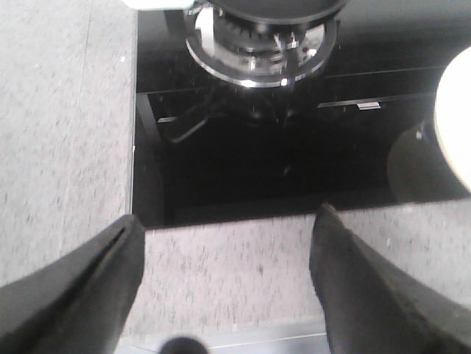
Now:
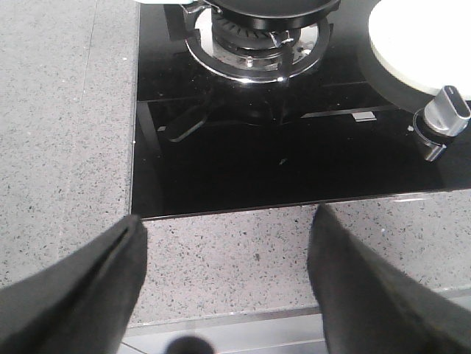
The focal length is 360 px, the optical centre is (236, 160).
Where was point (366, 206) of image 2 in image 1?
[372, 215]
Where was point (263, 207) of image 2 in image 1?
[266, 216]
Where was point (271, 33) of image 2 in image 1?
[275, 35]
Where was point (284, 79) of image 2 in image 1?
[288, 82]
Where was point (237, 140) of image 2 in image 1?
[239, 146]
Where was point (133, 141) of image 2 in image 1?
[133, 147]
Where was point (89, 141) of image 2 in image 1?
[87, 147]
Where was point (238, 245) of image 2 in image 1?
[241, 258]
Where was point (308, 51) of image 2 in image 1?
[314, 51]
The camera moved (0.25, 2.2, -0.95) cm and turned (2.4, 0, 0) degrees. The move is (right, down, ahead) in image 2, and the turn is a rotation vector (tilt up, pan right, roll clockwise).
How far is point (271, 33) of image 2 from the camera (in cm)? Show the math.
In image 1: (275, 35)
Lens distortion: small
Corrected for the turn = (275, 35) rotated by (-2.4, 0, 0) degrees = (274, 52)
Disparity in y = 52 - 33 = 19 px
Pixels from centre = 52 - 160 = -108 px
Depth = (focal length · move down - pixels from centre · move ahead) / disparity = (360 · 2.2 - (-108) · (-0.95)) / 19 = (792 - 102.6) / 19 = 689.4 / 19 = 36.3 cm
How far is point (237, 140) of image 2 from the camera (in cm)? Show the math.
In image 1: (239, 146)
Lens distortion: small
Corrected for the turn = (239, 146) rotated by (-2.4, 0, 0) degrees = (239, 161)
Disparity in y = 161 - 140 = 21 px
Pixels from centre = 161 - 160 = 1 px
Depth = (focal length · move down - pixels from centre · move ahead) / disparity = (360 · 2.2 - 1 · (-0.95)) / 21 = (792 - (-0.95)) / 21 = 792.95 / 21 = 37.8 cm
